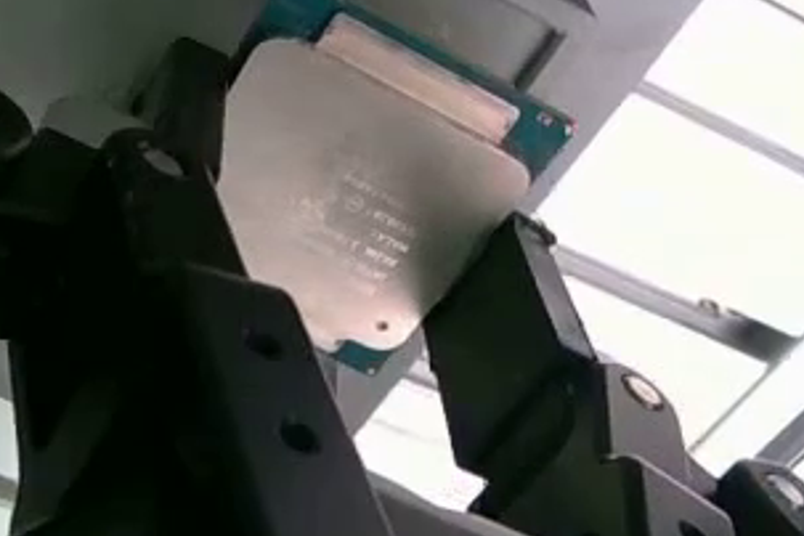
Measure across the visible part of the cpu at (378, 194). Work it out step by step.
True span ≈ 4.1 cm
Endpoints: (227, 104), (475, 252)
Span in the image = √((475 - 227)² + (252 - 104)²) = 289 px
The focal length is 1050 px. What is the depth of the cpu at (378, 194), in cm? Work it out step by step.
Depth = focal length · true span / span in the image = 1050 · 4.1 / 289 = 14.9 cm
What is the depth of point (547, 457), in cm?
11.8
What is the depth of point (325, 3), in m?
0.131
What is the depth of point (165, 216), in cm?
10.0
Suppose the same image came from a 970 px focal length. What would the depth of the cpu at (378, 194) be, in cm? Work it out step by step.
Depth = focal length · true span / span in the image = 970 · 4.1 / 289 = 13.8 cm
